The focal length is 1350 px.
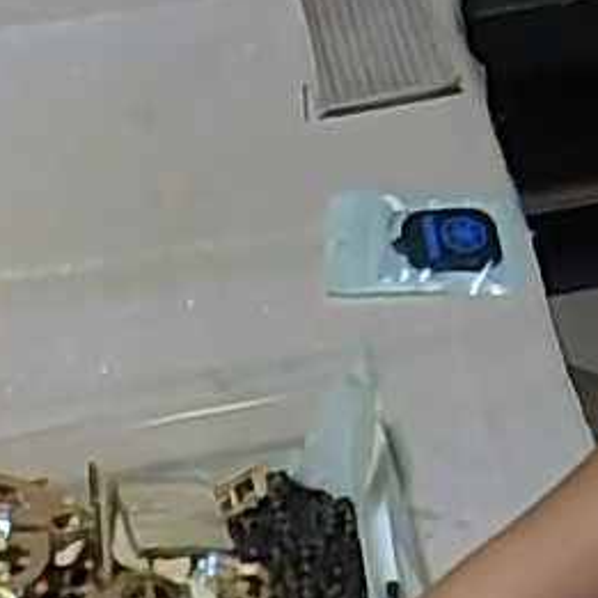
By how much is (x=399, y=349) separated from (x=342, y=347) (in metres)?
0.028

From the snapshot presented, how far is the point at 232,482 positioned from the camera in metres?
0.605

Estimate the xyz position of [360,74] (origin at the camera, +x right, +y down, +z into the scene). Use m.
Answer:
(0.035, -0.126, 0.751)

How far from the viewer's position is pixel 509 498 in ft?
2.013

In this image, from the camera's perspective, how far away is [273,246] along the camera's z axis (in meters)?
0.697

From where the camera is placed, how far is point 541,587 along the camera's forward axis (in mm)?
401

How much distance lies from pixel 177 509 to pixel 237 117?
9.90 inches

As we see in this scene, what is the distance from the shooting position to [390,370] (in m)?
0.658

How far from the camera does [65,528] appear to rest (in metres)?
0.554

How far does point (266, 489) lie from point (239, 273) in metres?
0.132

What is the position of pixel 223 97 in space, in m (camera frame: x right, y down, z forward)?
(-0.043, -0.115, 0.759)

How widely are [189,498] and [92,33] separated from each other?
0.316 metres

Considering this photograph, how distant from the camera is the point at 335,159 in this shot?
74.6 centimetres

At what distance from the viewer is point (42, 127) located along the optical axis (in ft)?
2.476

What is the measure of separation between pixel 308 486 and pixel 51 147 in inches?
10.53

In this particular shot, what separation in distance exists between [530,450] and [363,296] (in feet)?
0.372

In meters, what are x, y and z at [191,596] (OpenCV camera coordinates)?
(-0.043, 0.118, 0.551)

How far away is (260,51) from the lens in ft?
2.523
